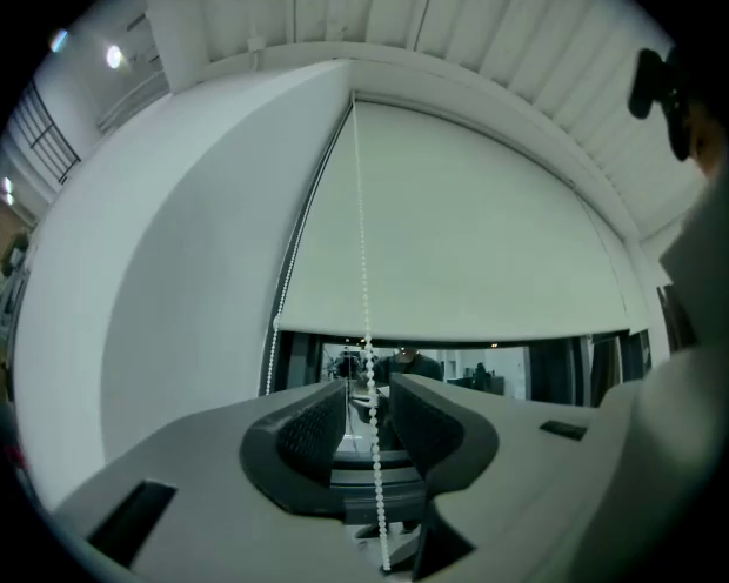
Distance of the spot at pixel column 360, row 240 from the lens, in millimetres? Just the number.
315
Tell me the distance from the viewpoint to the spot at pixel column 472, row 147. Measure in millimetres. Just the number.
551
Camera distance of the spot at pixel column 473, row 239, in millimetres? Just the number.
351
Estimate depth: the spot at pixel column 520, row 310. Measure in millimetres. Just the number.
303
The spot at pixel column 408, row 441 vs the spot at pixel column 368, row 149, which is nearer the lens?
spot at pixel column 408, row 441
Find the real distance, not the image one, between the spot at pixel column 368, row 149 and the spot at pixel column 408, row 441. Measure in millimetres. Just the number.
600
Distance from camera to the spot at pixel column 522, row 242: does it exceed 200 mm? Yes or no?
yes
